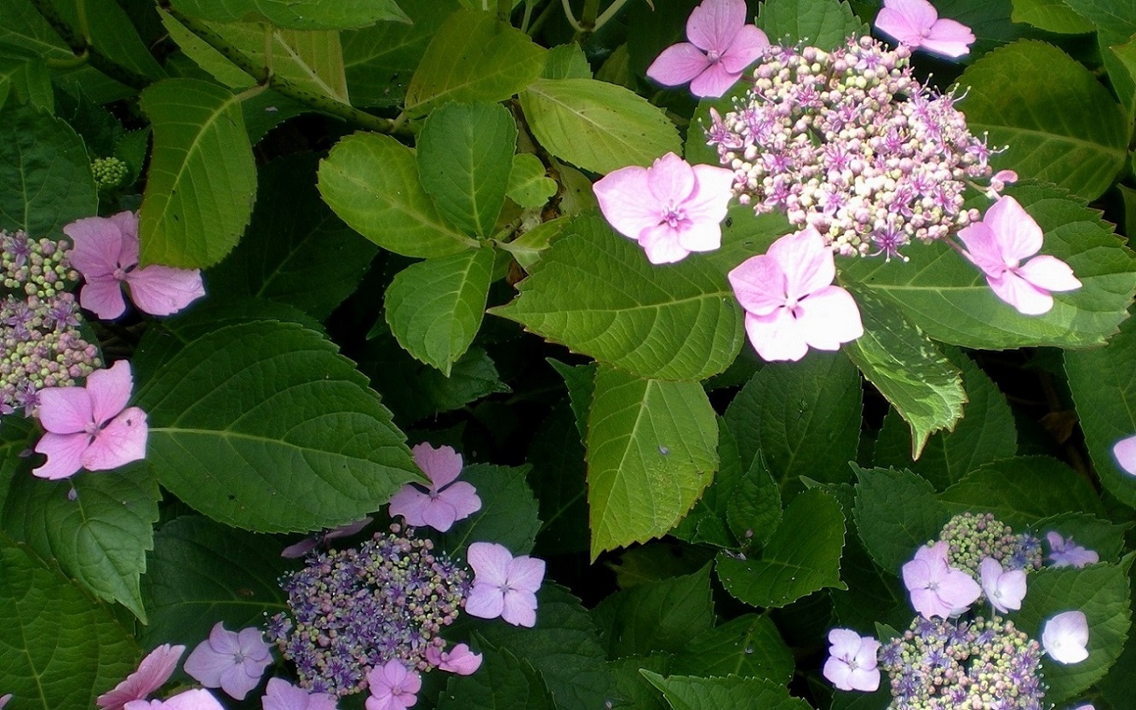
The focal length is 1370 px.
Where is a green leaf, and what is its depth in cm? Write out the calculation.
Pixel: (271, 431)
Edge pixels: (139, 390), (418, 476)
Size in the image = √((418 − 139)² + (476 − 390)²) = 292 px
Actual size ≈ 8.7 cm
Depth = focal length × actual size ÷ size in the image = 1370 × 8.7 ÷ 292 = 40.8 cm
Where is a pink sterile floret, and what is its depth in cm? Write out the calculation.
Pixel: (121, 268)
Edge pixels: (64, 231), (186, 306)
Size in the image = √((186 − 64)² + (306 − 231)²) = 143 px
Actual size ≈ 4.2 cm
Depth = focal length × actual size ÷ size in the image = 1370 × 4.2 ÷ 143 = 40.2 cm
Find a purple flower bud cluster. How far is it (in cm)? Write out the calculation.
Pixel: (852, 146)
Edge pixels: (711, 111), (989, 176)
Size in the image = √((989 − 711)² + (176 − 111)²) = 285 px
Actual size ≈ 7.5 cm
Depth = focal length × actual size ÷ size in the image = 1370 × 7.5 ÷ 285 = 36.1 cm
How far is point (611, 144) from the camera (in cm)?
41.6
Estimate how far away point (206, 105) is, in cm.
40.2
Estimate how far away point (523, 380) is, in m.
0.523
